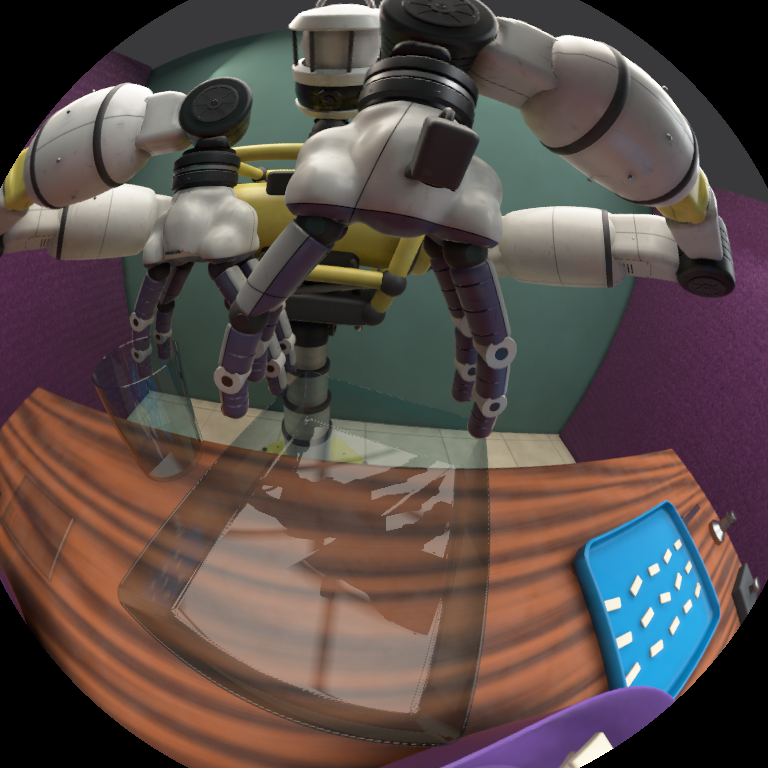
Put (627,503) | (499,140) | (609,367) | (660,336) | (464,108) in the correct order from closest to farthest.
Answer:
(464,108) < (627,503) < (499,140) < (660,336) < (609,367)

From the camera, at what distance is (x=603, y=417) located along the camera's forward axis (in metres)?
1.26

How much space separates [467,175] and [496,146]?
3.663 feet

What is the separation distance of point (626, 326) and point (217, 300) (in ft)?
7.58

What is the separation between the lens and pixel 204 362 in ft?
3.87

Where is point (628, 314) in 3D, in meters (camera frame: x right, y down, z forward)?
(1.537, -0.437, 1.075)

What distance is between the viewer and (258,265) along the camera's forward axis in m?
0.14

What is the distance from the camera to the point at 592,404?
1.37 meters

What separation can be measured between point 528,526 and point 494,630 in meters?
0.14

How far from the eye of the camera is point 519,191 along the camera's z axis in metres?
0.80

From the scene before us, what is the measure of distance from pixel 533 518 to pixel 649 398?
1474 millimetres

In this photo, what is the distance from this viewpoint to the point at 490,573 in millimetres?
194

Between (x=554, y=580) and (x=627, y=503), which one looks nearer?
(x=554, y=580)

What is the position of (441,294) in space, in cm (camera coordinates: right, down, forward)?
(25.3, -39.4, 107.9)

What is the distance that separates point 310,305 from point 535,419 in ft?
5.42

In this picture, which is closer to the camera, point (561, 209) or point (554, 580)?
point (554, 580)

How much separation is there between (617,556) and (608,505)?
0.10 meters

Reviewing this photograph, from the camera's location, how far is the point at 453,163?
0.06 metres

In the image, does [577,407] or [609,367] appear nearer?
[609,367]

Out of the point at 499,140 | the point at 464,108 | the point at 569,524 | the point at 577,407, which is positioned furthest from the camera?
the point at 577,407

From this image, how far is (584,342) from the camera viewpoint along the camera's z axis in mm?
1241

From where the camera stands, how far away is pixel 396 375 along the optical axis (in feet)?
4.27

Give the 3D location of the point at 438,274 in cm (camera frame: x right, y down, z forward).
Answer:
(4.8, -9.6, 21.0)
